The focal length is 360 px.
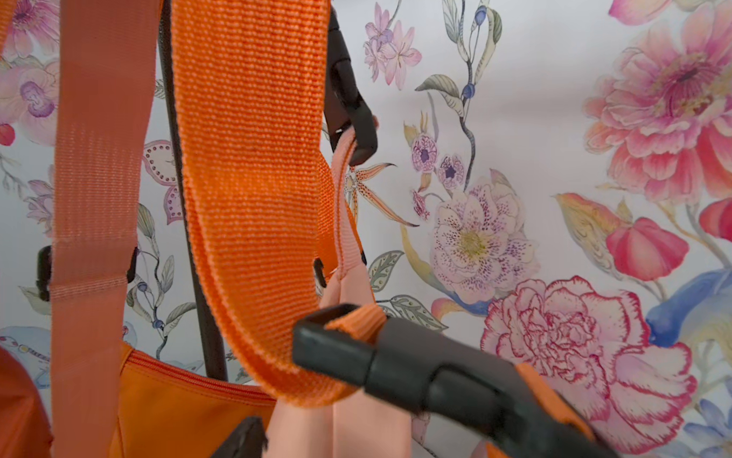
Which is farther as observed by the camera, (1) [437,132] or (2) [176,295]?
(2) [176,295]

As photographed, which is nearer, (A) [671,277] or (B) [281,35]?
(B) [281,35]

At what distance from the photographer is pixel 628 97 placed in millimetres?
228

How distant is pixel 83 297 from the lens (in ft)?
0.679

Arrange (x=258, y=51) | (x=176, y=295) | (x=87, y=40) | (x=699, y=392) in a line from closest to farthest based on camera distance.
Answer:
(x=258, y=51)
(x=87, y=40)
(x=699, y=392)
(x=176, y=295)

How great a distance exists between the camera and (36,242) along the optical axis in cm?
44.3

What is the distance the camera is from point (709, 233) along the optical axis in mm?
204

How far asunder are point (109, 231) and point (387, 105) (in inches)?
11.66

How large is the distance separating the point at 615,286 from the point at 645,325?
0.029 m

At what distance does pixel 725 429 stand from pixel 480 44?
0.304 meters

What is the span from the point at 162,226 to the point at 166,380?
0.958 ft

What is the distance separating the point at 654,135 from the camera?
8.63 inches

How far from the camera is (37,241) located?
0.444m

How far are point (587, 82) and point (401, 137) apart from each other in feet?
0.637

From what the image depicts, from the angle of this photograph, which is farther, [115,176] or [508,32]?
[508,32]

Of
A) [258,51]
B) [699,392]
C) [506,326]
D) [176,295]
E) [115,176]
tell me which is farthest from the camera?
[176,295]

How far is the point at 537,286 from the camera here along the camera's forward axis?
29.2 cm

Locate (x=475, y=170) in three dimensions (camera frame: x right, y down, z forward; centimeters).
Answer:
(10.1, -5.0, 32.8)

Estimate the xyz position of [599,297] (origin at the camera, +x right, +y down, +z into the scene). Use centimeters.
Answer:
(17.0, 4.6, 25.6)

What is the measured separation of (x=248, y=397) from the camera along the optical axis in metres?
0.284

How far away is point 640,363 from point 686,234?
0.088 m

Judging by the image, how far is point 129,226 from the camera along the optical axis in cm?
21.5

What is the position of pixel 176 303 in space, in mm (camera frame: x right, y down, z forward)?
(-273, 101, 533)
